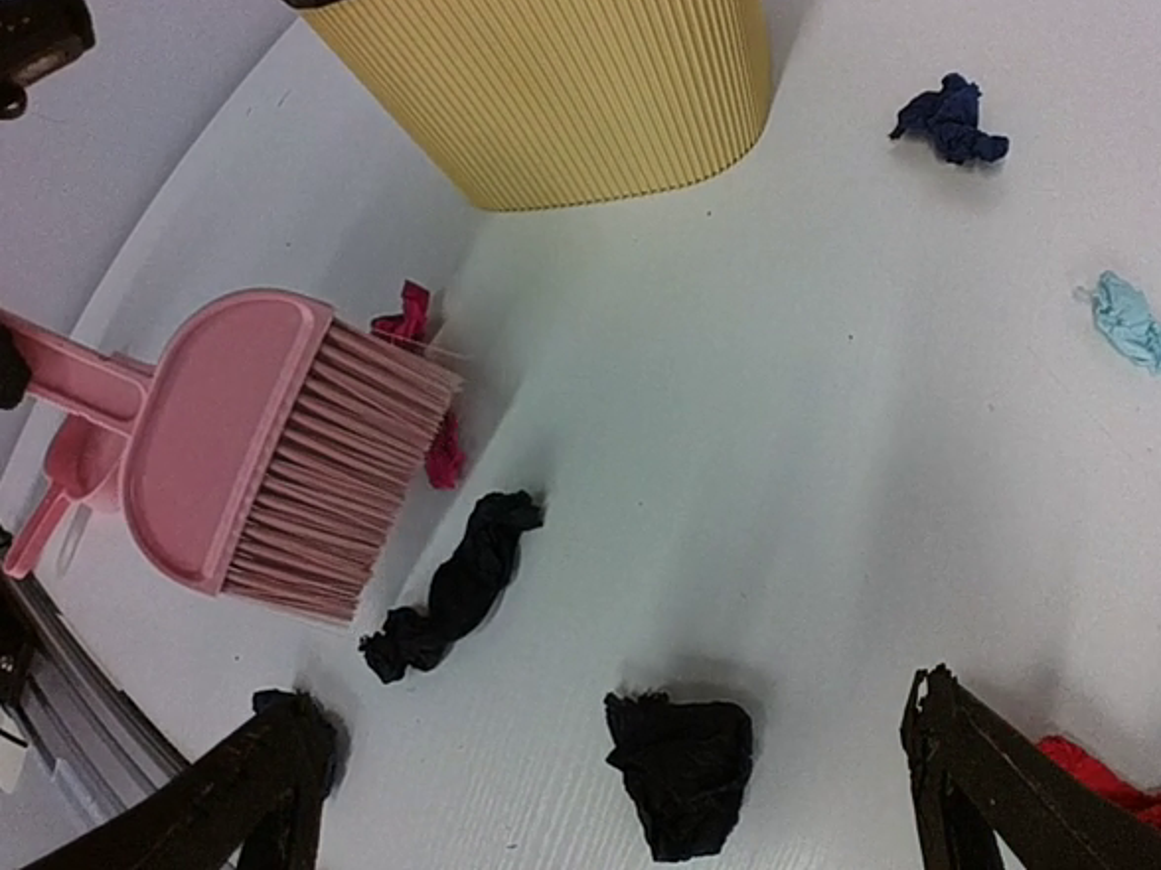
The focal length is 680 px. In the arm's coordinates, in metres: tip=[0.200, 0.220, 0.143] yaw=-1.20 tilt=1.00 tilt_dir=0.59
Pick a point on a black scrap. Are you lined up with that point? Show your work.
Black scrap: at (682, 756)
Going straight down, the gripper lands at: (747, 735)
Offset right in the picture ≈ -0.021 m
Offset up in the picture ≈ -0.006 m
Picture right, in the arm's axes = (cos(yaw), sin(yaw)) = (cos(-1.20), sin(-1.20)) = (0.362, -0.932)
Picture up, in the arm's axes = (-sin(yaw), cos(yaw)) = (0.932, 0.362)
Move = offset right * picture right + offset up * picture up = -0.021 * (0.362, -0.932) + (-0.006) * (0.932, 0.362) = (-0.013, 0.017) m
New position = tip + move = (0.200, 0.220) + (-0.013, 0.017) = (0.187, 0.237) m
Distance to move = sqrt((-0.013)^2 + 0.017^2) = 0.021 m
Lined up (within 0.02 m)? 0.021 >= 0.02, so no
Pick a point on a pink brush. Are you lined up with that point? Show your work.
Pink brush: at (279, 427)
Going straight down, the gripper lands at: (747, 735)
Offset right in the picture ≈ -0.141 m
Offset up in the picture ≈ 0.101 m
Picture right, in the arm's axes = (cos(yaw), sin(yaw)) = (cos(-1.20), sin(-1.20)) = (0.362, -0.932)
Picture up, in the arm's axes = (-sin(yaw), cos(yaw)) = (0.932, 0.362)
Move = offset right * picture right + offset up * picture up = -0.141 * (0.362, -0.932) + 0.101 * (0.932, 0.362) = (0.043, 0.168) m
New position = tip + move = (0.200, 0.220) + (0.043, 0.168) = (0.243, 0.388) m
Distance to move = sqrt(0.043^2 + 0.168^2) = 0.173 m
Lined up (within 0.02 m)? 0.173 >= 0.02, so no
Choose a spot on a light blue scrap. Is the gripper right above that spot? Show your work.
Light blue scrap: at (1134, 332)
Going straight down, the gripper lands at: (747, 735)
Offset right in the picture ≈ 0.176 m
Offset up in the picture ≈ 0.126 m
Picture right, in the arm's axes = (cos(yaw), sin(yaw)) = (cos(-1.20), sin(-1.20)) = (0.362, -0.932)
Picture up, in the arm's axes = (-sin(yaw), cos(yaw)) = (0.932, 0.362)
Move = offset right * picture right + offset up * picture up = 0.176 * (0.362, -0.932) + 0.126 * (0.932, 0.362) = (0.181, -0.118) m
New position = tip + move = (0.200, 0.220) + (0.181, -0.118) = (0.381, 0.102) m
Distance to move = sqrt(0.181^2 + (-0.118)^2) = 0.216 m
Lined up (within 0.02 m)? 0.216 >= 0.02, so no
